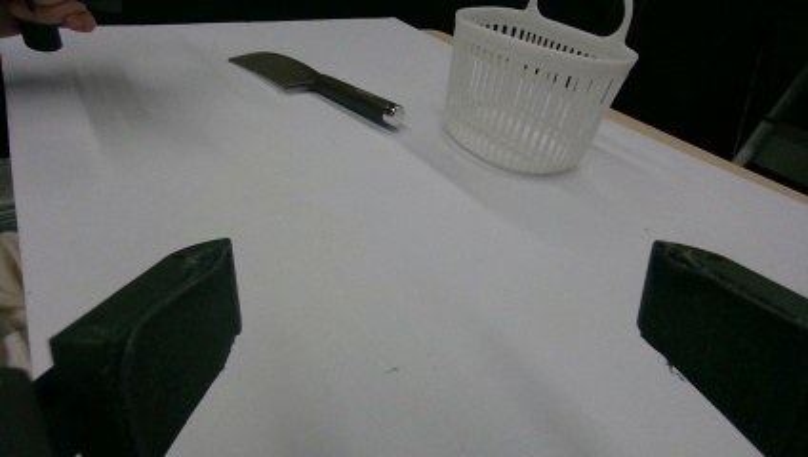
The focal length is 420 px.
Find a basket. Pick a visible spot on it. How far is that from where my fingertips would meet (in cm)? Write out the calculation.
Where the fingertips would meet: pixel (436, 252), depth ≈ 11.2 cm
Basket: pixel (540, 71), depth ≈ 27.6 cm
Forward = object depth - fingertip depth = 27.6 - 11.2 = 16.4 cm
Right of the fingertips ≈ 8.3 cm
Down from the fingertips ≈ -11.1 cm
Distance = √(forward² + right² + down²) = √(16.4² + 8.3² + (-11.1)²) = 21.5 cm
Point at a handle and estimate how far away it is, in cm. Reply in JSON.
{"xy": [366, 103], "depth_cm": 36.1}
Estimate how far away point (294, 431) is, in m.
0.154
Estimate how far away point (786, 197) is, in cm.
35.3
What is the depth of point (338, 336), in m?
0.189
